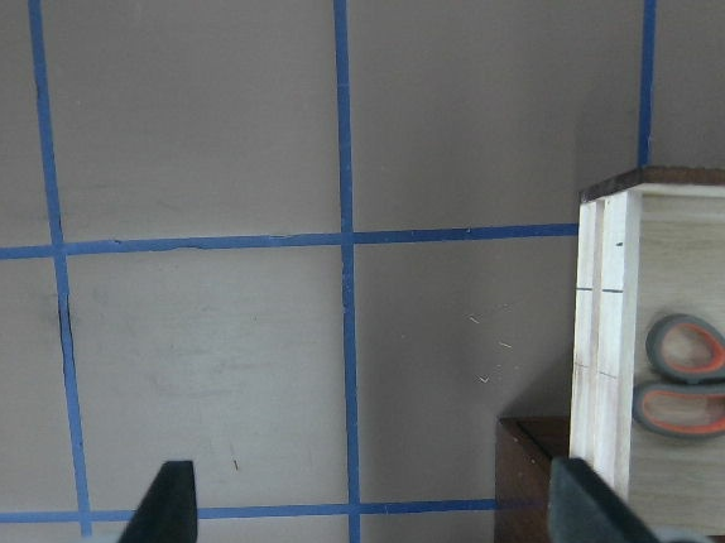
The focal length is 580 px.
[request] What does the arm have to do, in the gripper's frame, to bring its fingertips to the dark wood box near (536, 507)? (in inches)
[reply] right by 5.4, down by 4.4, forward by 9.4
